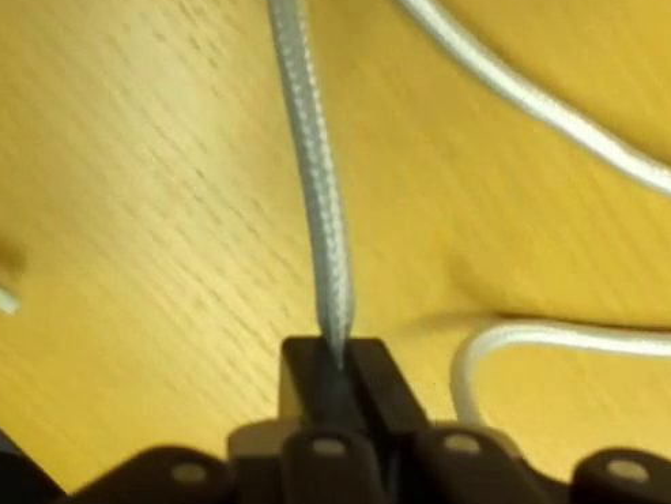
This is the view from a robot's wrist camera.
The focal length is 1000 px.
Check whether the table @ (125,112) lies at a greater depth than the surface at (215,338).
no
Could you tell me how far apart the surface at (256,270) and the surface at (23,68) really are? [inches] Round it. Leave out the unit.
3
the depth at the surface at (336,140)? [inches] Round it. Leave out the unit.
10
From the camera's point of view, which is nearer: the surface at (358,255) or the surface at (23,68)?
surface at (23,68)
Quick one: depth of the surface at (300,267)? [inches] Round it. Leave out the unit.
11
What's the distance to the surface at (132,81) from the camera position? [inches] Round it. Leave out the unit.
9
Any idea how far the surface at (358,255) is from the table @ (125,112)? [inches] Round it. Leave out the unit.
3
